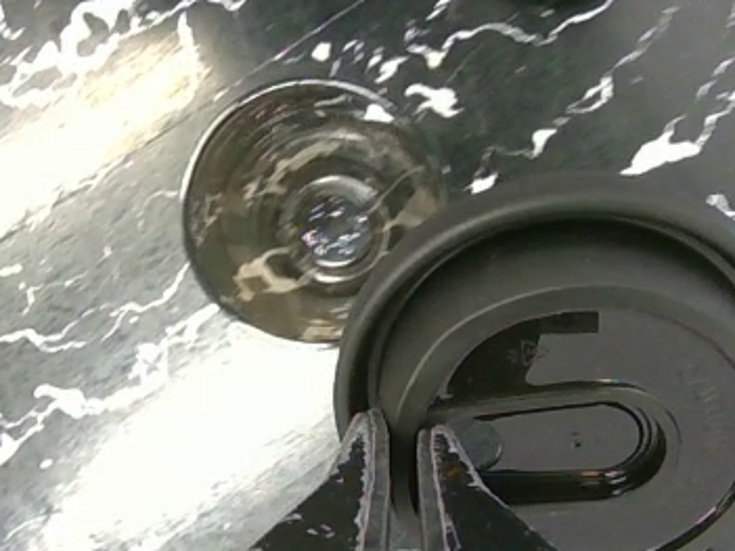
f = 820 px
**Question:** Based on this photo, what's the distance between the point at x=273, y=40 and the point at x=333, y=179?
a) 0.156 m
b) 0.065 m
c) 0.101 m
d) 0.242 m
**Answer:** b

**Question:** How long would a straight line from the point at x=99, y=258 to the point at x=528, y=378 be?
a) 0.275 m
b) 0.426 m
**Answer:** a

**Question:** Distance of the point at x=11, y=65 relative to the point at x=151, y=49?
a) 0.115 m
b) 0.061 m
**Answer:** b

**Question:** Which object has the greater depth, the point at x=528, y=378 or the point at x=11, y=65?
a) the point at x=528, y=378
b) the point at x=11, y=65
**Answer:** b

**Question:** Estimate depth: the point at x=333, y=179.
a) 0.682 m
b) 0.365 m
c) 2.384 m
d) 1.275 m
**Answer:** b

